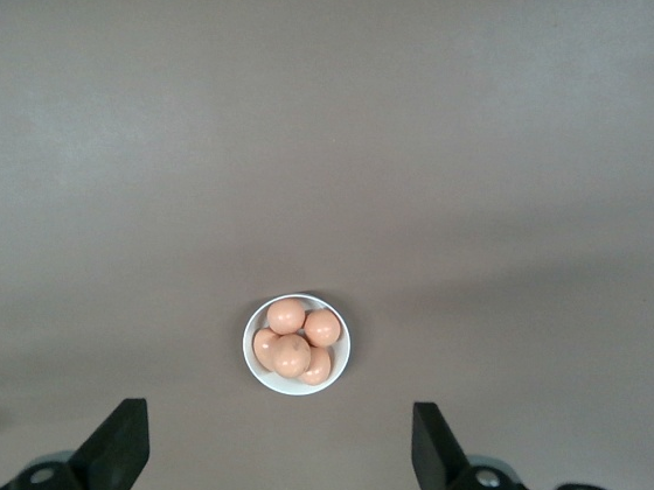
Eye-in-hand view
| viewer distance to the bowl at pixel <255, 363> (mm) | 510 |
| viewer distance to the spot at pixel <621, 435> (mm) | 579 |
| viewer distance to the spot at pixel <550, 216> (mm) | 526 |
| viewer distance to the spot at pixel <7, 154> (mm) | 494 |
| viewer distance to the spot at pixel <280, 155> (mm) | 505 |
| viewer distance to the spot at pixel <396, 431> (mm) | 571 |
